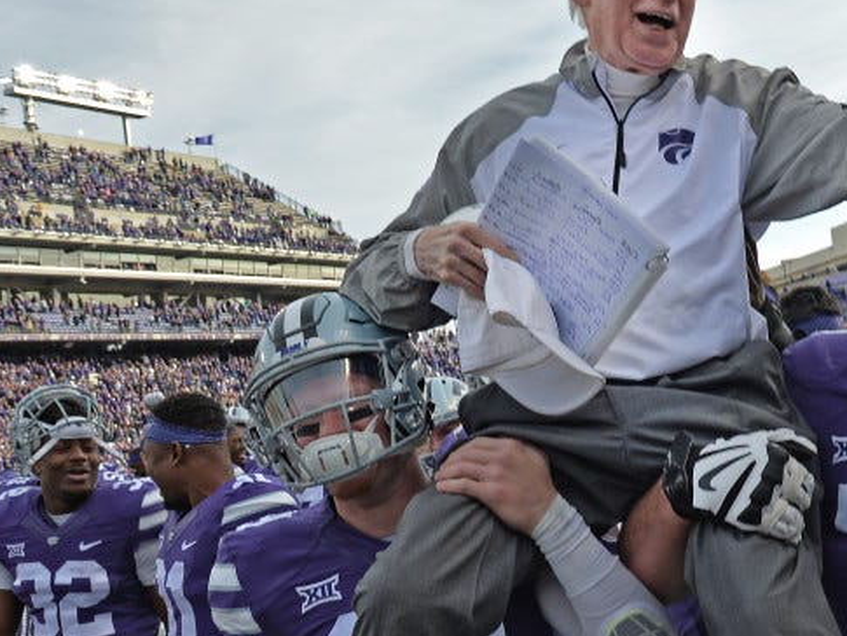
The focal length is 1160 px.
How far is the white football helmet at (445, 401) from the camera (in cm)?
693.0
